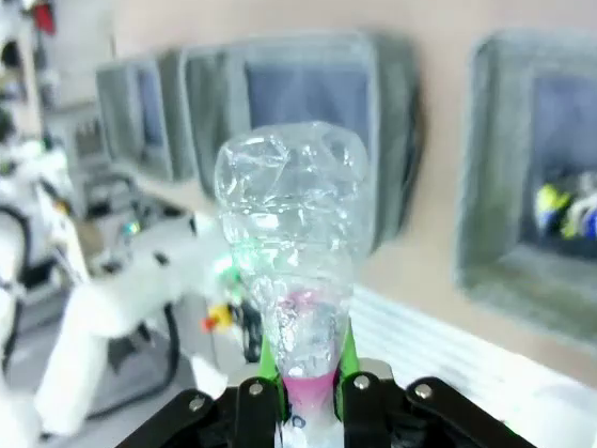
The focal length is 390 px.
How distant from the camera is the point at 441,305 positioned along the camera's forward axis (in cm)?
41.6

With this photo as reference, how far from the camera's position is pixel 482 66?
251mm

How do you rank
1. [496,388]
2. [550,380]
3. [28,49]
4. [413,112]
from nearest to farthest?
[413,112] < [550,380] < [496,388] < [28,49]

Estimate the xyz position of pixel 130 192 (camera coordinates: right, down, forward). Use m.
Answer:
(-0.988, -0.189, 2.164)

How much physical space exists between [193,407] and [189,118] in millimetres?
455

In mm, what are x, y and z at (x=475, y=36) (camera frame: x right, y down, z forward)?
(156, -167, 295)

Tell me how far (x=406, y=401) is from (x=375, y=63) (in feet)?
0.885

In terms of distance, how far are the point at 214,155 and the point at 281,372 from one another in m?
0.458

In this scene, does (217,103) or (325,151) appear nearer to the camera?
(325,151)

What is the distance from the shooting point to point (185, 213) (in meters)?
2.688

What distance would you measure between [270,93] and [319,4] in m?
0.134

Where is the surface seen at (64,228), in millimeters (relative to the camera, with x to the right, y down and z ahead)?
(-1427, 14, 2097)

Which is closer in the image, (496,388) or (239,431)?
(239,431)

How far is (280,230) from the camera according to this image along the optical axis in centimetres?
11.1

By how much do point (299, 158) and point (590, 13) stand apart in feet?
0.968

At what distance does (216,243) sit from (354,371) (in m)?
0.810

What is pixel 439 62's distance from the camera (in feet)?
1.076

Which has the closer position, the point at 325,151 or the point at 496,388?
the point at 325,151

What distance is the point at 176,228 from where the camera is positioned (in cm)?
266.6

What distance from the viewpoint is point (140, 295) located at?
73.4cm

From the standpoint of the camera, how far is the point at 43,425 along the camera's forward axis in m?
0.604

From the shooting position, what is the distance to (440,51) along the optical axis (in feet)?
1.063

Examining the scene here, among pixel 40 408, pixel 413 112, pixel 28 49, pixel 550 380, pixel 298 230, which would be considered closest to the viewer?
pixel 298 230
